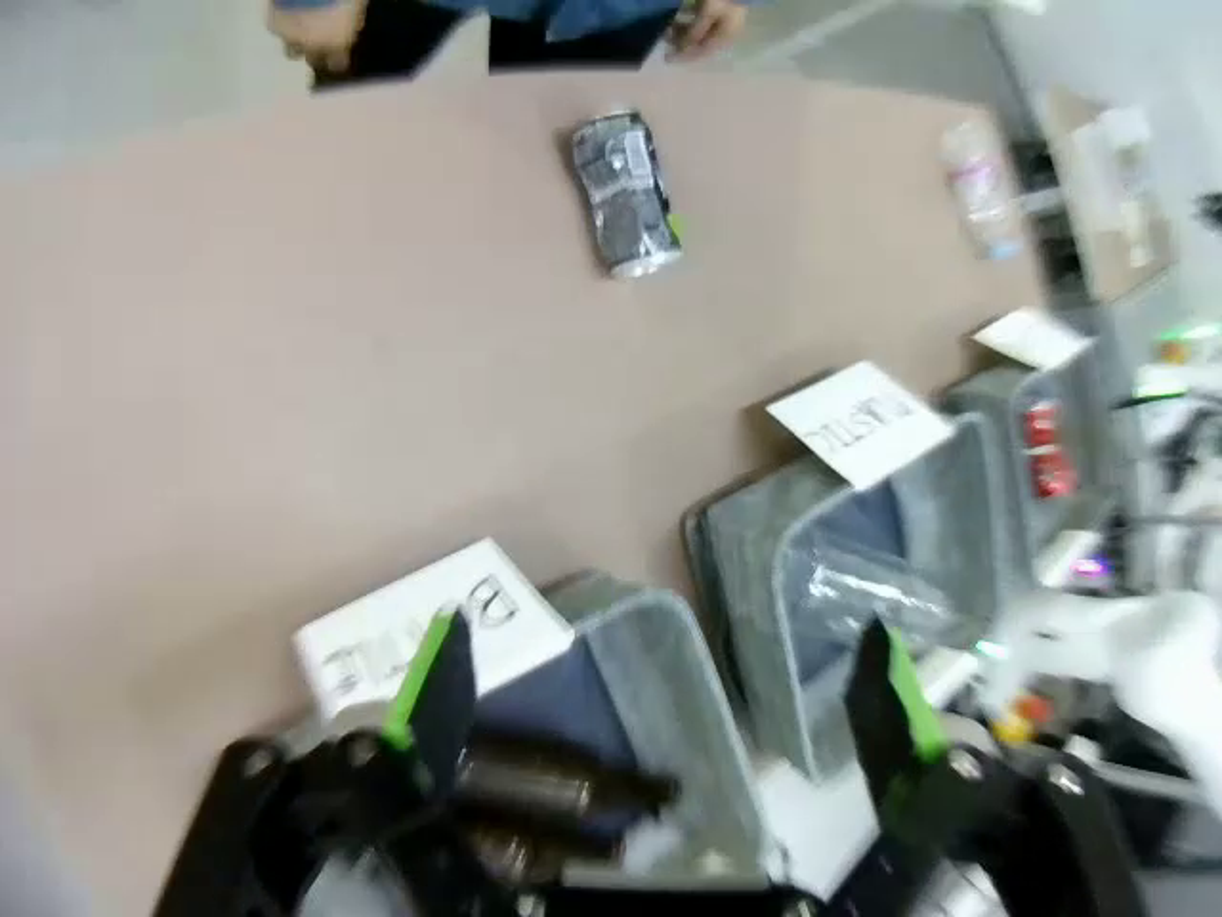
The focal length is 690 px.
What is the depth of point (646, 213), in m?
0.445
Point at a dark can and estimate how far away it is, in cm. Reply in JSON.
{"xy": [617, 167], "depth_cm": 43.5}
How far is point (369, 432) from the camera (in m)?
0.398
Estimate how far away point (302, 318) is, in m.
0.377
